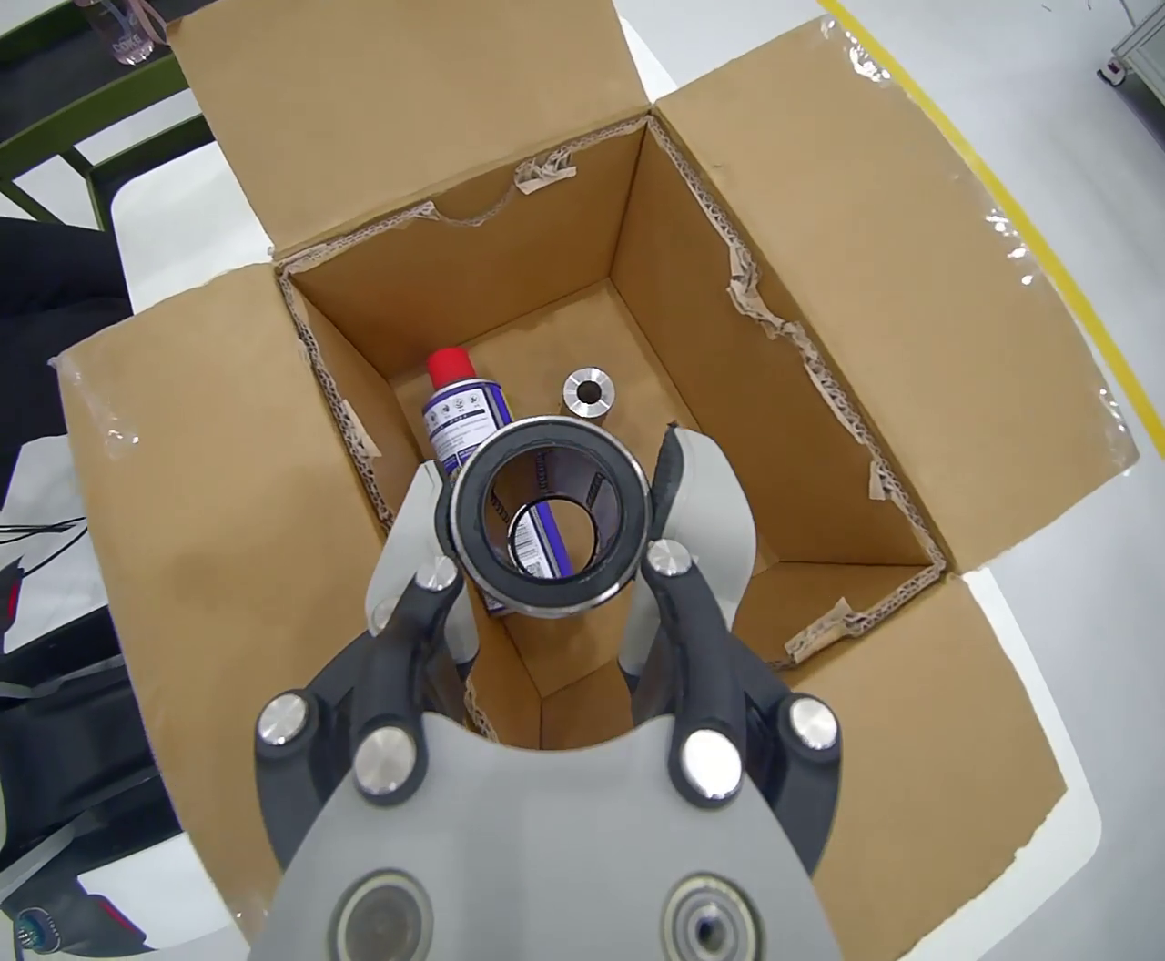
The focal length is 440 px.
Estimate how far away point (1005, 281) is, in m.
0.205
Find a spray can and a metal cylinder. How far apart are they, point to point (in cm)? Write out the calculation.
Spray can: at (467, 409), depth ≈ 29.7 cm
Metal cylinder: at (588, 391), depth ≈ 32.7 cm
Difference in the image plane ≈ 8.5 cm
Depth difference = 32.7 − 29.7 = 3.0 cm
Total distance = √(difference in the image plane² + depth difference²) = √(8.5² + 3.0²) = 9.0 cm
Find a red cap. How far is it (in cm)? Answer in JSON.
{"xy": [450, 365], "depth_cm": 31.9}
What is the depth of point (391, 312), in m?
0.294
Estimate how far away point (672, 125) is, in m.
0.242
